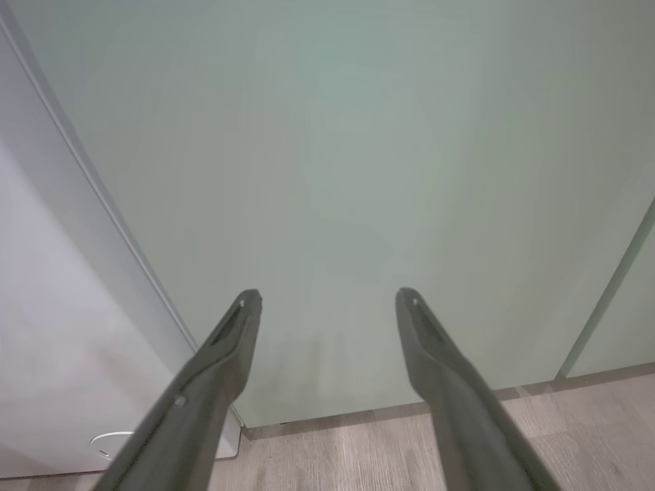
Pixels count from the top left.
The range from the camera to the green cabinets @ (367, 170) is 23.5 centimeters.
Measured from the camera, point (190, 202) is 23.5 centimeters away.
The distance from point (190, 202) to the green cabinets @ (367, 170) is 12.5 centimeters.
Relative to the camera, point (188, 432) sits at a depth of 6.0 centimeters.
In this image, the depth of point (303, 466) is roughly 46.3 centimeters.
